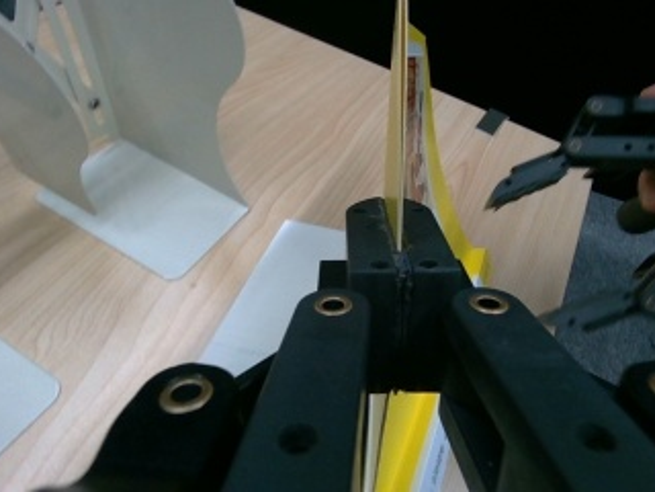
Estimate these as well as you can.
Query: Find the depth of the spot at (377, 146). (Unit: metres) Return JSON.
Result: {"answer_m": 0.424}
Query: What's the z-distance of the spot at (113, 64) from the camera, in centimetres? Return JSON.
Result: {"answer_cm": 32.9}
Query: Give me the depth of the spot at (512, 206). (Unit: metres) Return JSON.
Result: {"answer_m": 0.395}
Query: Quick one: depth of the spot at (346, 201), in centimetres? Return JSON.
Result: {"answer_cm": 37.5}
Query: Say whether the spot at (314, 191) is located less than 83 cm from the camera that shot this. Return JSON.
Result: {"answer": true}
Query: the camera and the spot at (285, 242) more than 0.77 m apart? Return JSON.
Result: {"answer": false}
